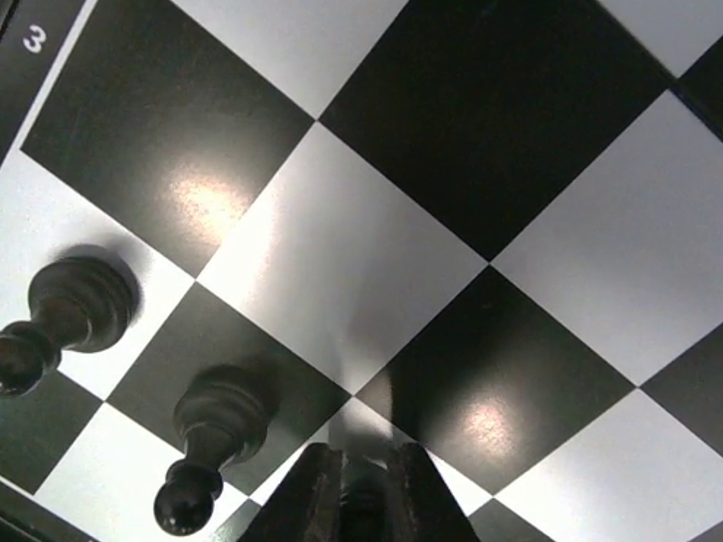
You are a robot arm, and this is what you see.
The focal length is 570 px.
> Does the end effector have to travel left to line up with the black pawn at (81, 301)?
yes
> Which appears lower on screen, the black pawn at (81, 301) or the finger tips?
the finger tips
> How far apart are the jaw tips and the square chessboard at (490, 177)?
5 centimetres
